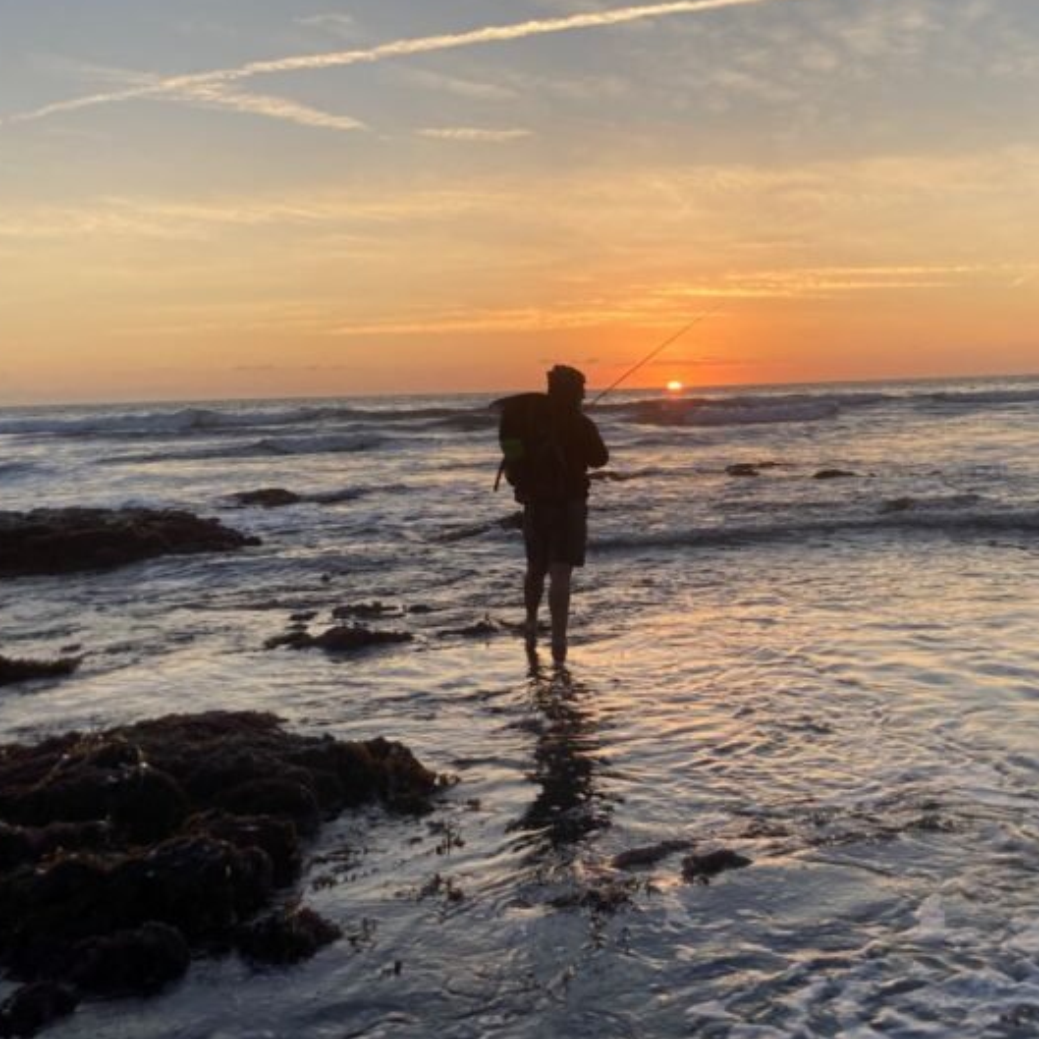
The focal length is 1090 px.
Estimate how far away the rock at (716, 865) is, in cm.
534.8
